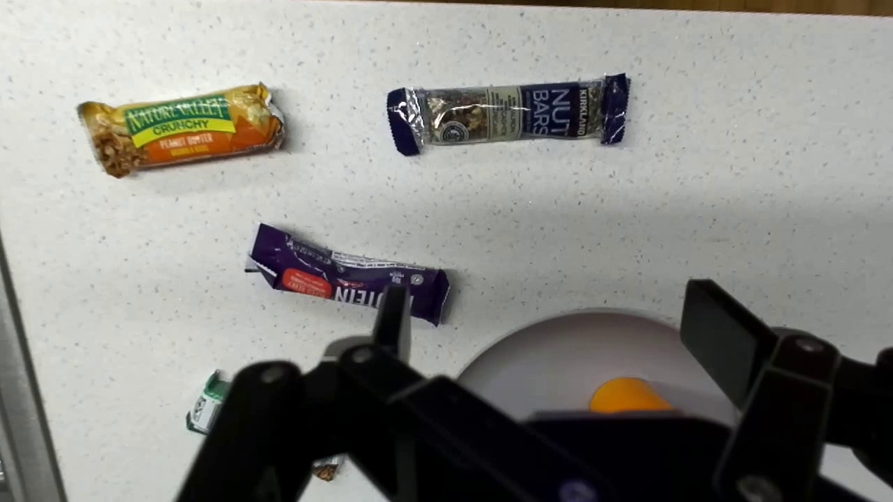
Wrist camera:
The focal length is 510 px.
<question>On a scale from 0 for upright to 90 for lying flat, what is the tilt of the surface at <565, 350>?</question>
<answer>about 87 degrees</answer>
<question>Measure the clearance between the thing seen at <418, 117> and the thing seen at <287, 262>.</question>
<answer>about 8 cm</answer>
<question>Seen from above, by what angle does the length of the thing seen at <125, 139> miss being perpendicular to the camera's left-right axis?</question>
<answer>about 83 degrees</answer>
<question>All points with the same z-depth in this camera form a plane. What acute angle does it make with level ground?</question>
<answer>about 18 degrees</answer>
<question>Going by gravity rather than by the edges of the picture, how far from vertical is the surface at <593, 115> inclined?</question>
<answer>about 79 degrees</answer>
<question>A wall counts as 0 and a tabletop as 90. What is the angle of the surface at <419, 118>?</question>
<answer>about 73 degrees</answer>
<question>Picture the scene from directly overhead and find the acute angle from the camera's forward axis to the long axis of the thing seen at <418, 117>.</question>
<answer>about 89 degrees</answer>
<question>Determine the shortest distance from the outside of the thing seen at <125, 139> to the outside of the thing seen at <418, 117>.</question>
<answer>about 7 cm</answer>
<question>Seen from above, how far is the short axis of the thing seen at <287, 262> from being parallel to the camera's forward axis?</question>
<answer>about 17 degrees</answer>
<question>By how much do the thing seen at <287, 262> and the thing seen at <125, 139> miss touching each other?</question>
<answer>about 5 cm</answer>
